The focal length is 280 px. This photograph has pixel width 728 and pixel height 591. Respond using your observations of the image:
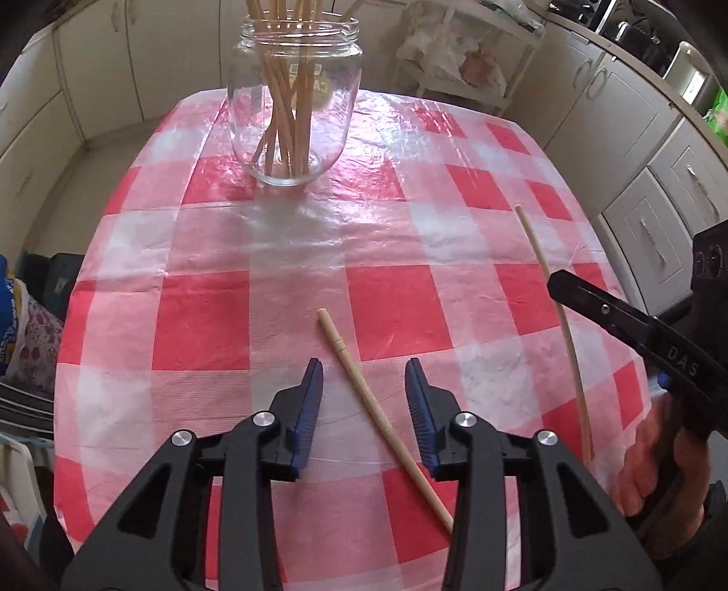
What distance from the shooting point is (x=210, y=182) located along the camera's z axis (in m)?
0.191

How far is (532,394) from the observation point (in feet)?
0.530

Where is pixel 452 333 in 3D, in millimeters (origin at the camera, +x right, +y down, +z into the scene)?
(58, 24, 172)

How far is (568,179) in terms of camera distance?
67.2 cm

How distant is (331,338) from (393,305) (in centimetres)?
4.6

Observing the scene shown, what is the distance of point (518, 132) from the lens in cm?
34.4

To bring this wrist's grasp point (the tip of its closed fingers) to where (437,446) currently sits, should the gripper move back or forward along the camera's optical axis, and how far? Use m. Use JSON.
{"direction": "back", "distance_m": 0.060}

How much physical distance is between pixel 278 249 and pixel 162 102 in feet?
3.675

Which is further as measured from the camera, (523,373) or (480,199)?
(480,199)

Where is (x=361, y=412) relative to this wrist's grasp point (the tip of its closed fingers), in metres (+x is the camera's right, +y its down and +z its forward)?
(0.000, 0.028, 0.010)

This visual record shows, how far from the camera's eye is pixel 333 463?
12.4cm

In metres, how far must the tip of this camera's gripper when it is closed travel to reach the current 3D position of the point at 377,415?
0.031

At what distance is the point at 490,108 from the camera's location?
69.9cm

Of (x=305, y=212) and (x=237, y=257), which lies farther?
(x=305, y=212)

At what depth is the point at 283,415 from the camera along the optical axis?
8.4cm

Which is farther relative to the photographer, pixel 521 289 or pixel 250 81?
pixel 521 289

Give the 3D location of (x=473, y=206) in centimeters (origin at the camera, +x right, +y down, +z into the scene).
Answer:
(10.3, -8.3, 23.5)

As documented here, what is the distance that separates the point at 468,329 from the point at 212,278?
168mm

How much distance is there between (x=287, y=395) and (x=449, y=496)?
11.3cm

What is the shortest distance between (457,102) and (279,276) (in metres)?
0.846

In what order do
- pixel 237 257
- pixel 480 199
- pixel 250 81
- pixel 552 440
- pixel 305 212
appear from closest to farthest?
pixel 552 440 < pixel 250 81 < pixel 237 257 < pixel 305 212 < pixel 480 199

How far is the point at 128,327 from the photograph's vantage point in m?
0.129

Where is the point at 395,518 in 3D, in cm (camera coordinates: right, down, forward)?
(1.8, 11.9, 11.5)

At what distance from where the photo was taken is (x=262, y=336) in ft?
0.488

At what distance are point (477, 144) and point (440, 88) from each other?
527 mm

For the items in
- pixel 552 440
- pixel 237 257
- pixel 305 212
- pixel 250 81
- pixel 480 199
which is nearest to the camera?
pixel 552 440

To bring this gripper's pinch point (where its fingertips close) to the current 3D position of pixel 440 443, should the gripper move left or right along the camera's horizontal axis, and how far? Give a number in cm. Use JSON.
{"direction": "right", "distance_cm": 2.3}
